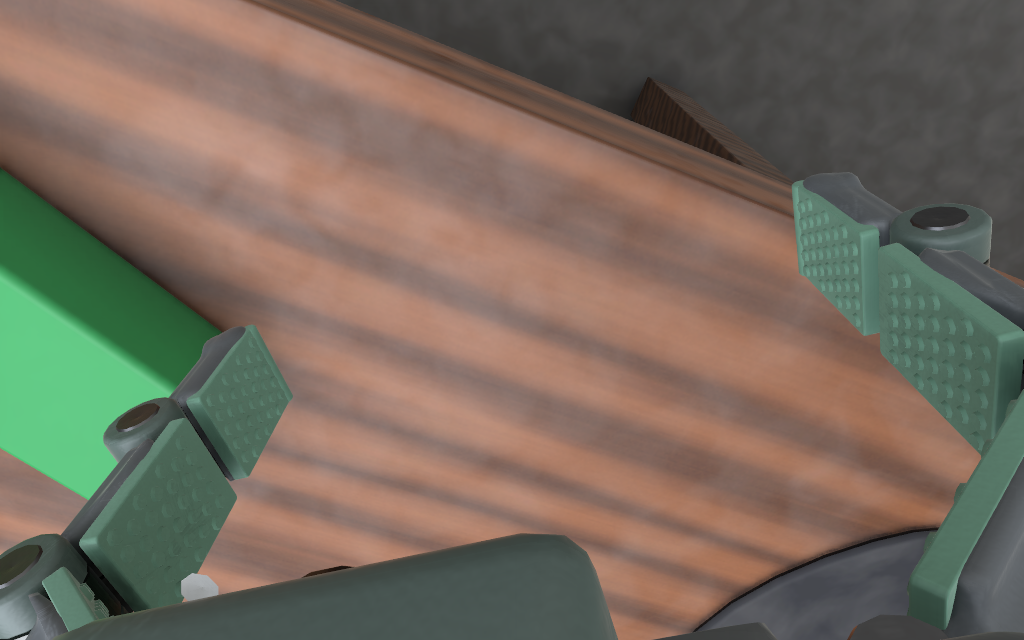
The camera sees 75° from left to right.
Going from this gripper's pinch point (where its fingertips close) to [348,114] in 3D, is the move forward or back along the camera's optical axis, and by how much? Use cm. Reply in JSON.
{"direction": "forward", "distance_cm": 8.8}

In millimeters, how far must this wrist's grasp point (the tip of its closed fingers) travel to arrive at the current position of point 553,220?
116

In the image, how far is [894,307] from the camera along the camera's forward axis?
0.121 meters

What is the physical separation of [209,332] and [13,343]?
0.070 metres

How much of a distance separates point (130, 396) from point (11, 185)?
3.81 inches

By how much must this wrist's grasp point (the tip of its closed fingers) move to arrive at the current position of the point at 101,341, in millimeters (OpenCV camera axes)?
(-158, 14, 81)

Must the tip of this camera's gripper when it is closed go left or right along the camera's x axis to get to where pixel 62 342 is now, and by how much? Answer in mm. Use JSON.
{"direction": "left", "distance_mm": 172}

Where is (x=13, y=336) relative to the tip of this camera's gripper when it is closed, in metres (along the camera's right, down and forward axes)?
(-0.190, 0.012, 0.078)

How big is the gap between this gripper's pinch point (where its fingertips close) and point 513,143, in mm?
113

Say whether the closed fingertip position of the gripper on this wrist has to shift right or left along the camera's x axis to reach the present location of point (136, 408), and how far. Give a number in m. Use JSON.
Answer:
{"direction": "left", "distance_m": 0.085}

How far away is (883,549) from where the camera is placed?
1.198 ft

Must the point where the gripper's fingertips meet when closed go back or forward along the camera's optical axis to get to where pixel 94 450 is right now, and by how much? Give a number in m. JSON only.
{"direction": "forward", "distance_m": 0.105}

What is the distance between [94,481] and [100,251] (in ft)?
0.322

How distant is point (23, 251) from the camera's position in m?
0.250

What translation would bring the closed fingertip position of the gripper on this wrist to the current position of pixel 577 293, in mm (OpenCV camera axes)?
(27, -6, 125)

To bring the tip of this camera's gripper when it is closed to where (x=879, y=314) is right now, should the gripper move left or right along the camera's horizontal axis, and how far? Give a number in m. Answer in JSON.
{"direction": "right", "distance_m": 0.069}

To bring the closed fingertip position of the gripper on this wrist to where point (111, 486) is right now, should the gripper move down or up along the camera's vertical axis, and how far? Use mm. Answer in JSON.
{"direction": "down", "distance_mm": 37}

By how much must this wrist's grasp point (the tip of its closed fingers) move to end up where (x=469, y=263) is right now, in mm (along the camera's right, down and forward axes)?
(-21, -19, 118)

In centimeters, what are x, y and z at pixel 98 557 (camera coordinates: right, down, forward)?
(-7.0, 4.0, 11.3)

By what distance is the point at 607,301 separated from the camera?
0.300 metres
